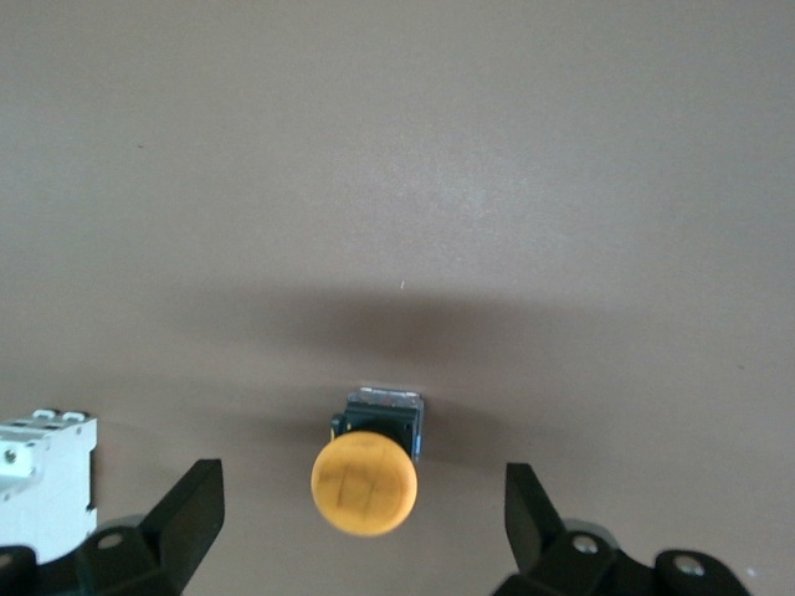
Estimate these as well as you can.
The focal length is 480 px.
Straight-line distance, gripper fingertips to the yellow button? Reply in plain English.
1.0 cm.
